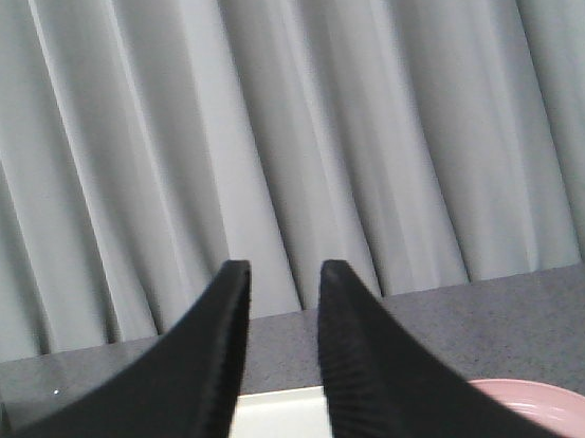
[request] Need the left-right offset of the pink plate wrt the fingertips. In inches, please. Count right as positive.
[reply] +8.7
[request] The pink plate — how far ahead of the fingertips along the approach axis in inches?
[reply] 8.5
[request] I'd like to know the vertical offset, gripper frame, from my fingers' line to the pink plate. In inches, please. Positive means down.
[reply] +10.2
